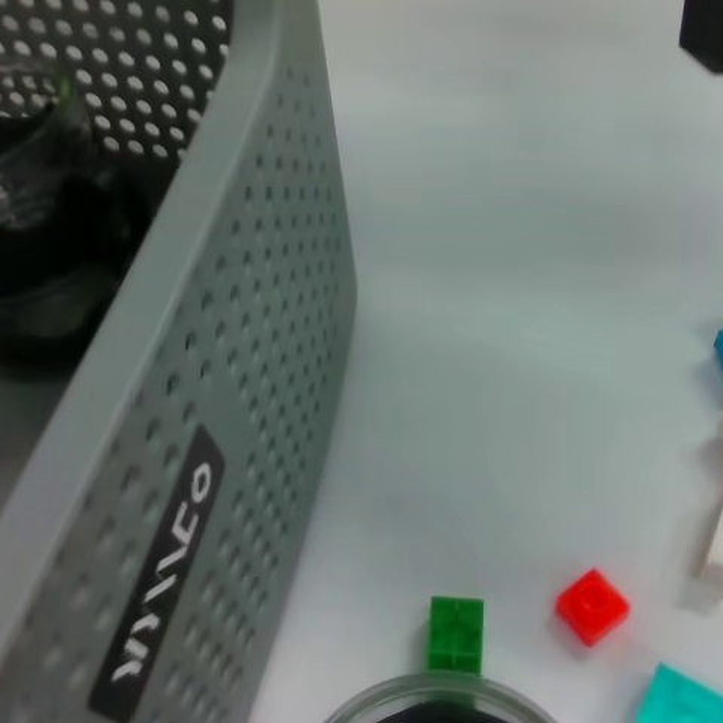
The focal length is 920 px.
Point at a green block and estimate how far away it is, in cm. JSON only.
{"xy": [457, 631], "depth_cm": 26.4}
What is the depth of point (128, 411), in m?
0.158
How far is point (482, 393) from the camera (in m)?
0.319
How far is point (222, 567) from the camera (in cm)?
21.2
